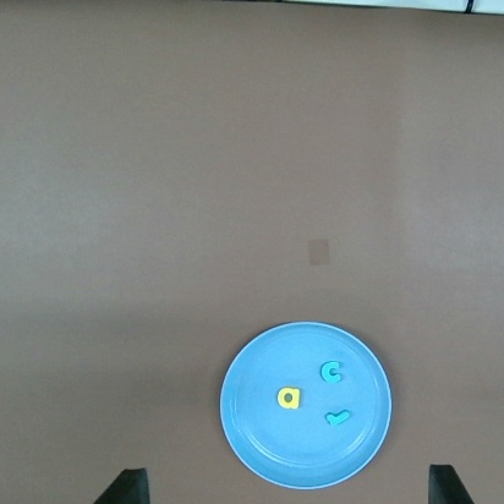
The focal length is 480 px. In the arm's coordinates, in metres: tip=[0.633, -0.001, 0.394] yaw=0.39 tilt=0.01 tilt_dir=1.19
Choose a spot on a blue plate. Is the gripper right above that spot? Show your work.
Blue plate: pixel (283, 447)
Going straight down, the gripper lands at: (311, 325)
Gap right in the image ≈ -0.037 m
Gap up in the image ≈ -0.147 m
Image right, in the arm's axes = (cos(yaw), sin(yaw)) = (cos(0.39), sin(0.39)) = (0.925, 0.380)
Image up, in the arm's axes = (-sin(yaw), cos(yaw)) = (-0.380, 0.925)
Move = gap right · image right + gap up · image up = -0.037 · (0.925, 0.380) + (-0.147) · (-0.380, 0.925) = (0.022, -0.150) m
Goal = tip + move = (0.633, -0.001) + (0.022, -0.150) = (0.655, -0.151) m
Length of the move = √(0.022² + (-0.150)²) = 0.152 m
Lined up (within 0.02 m)? 0.152 ≥ 0.02, so no
